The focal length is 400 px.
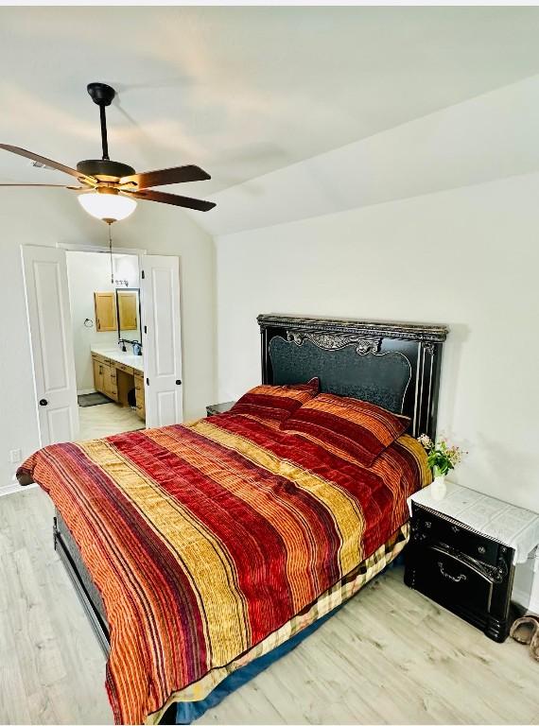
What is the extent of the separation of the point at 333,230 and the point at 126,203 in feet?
5.93

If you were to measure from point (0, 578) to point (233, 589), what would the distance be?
6.22 feet

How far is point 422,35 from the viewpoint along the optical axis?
1.41 m

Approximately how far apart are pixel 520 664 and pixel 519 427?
1.20 metres

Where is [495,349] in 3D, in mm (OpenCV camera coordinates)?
(1369, -83, 2406)

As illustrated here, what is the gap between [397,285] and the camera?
2.91 m

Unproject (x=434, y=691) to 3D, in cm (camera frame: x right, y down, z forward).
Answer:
(77, 153, 185)

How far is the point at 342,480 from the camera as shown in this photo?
2.33m

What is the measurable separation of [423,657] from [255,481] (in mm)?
1218

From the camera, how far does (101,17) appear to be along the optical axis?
1340mm

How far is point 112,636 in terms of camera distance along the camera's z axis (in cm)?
144

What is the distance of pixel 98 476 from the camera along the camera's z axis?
2330 mm

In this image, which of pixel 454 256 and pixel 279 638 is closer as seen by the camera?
pixel 279 638

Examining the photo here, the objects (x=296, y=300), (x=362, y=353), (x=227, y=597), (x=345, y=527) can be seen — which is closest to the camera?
(x=227, y=597)

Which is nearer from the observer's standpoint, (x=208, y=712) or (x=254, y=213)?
(x=208, y=712)

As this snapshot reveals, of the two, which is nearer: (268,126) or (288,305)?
(268,126)

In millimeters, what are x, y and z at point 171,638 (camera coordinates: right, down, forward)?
(-356, 1003, 1449)

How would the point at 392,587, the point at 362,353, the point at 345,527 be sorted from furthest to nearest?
the point at 362,353
the point at 392,587
the point at 345,527

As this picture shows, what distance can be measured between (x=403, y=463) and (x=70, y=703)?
212 centimetres

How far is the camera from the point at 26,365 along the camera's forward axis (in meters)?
3.59

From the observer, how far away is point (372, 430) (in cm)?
266

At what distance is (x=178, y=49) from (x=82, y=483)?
2145 mm

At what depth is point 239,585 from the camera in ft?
5.46
